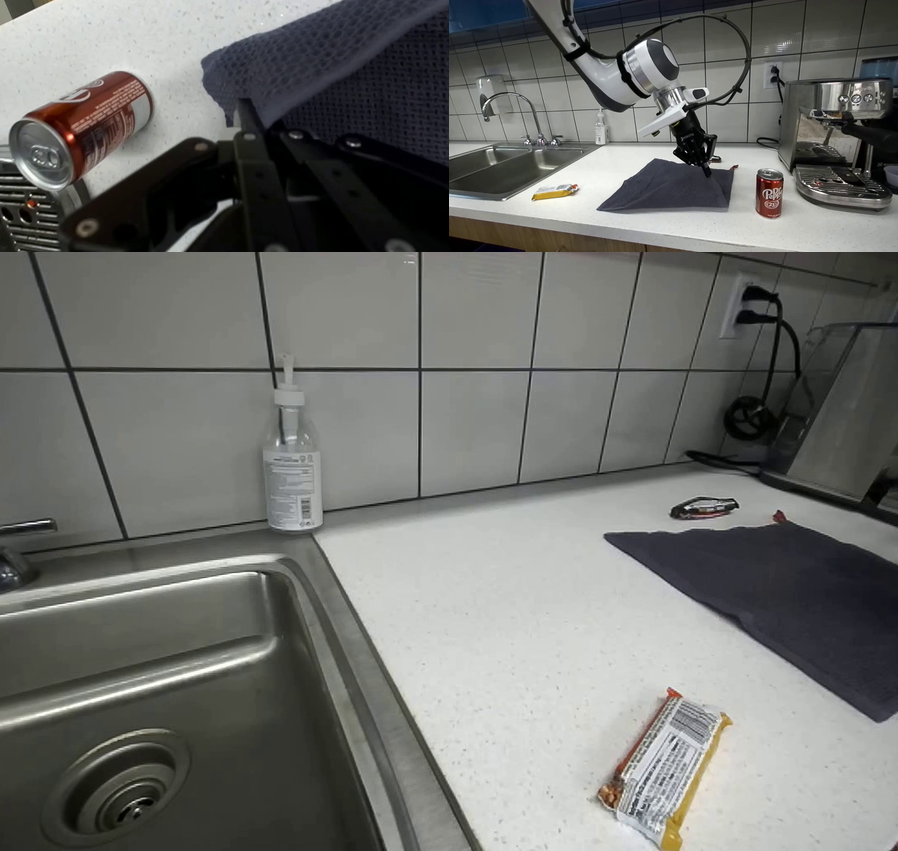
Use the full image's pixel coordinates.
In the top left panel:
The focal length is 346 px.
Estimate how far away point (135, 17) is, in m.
0.284
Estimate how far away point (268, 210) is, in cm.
8.1
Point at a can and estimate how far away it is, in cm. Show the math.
Pixel: (88, 126)
Opposite edges: (17, 168), (147, 89)
Apparent size = sqrt((147 - 17)**2 + (168 - 89)**2) = 152 px
True size ~ 11.2 cm
Depth = focal length * true size / apparent size = 346 * 11.2 / 152 = 25.5 cm
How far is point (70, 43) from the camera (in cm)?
32.3
